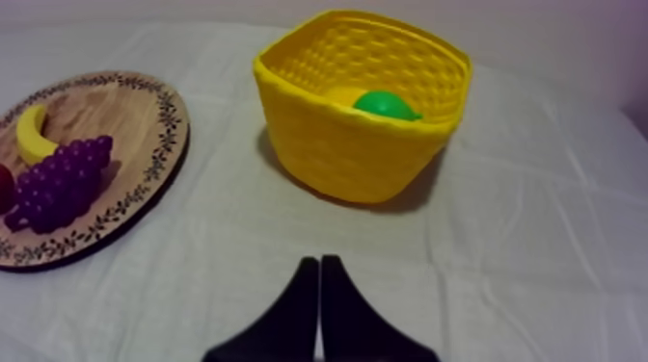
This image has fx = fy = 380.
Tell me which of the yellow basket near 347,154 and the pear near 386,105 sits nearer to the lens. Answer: the yellow basket
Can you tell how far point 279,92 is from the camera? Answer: roughly 0.280 m
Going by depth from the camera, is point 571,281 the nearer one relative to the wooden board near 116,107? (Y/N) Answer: Y
